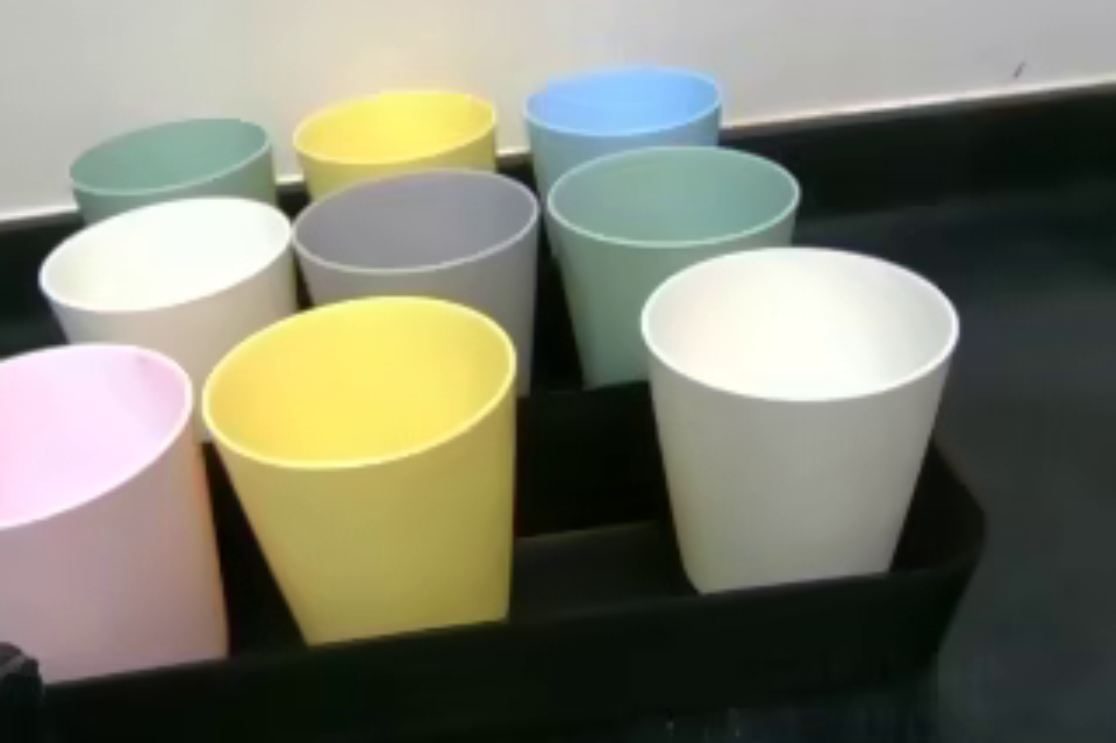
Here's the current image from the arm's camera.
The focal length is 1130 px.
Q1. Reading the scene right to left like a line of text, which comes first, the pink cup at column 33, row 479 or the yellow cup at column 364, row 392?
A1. the yellow cup

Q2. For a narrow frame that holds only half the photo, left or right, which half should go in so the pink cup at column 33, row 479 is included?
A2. left

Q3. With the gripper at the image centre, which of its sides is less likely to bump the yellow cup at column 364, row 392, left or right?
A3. right

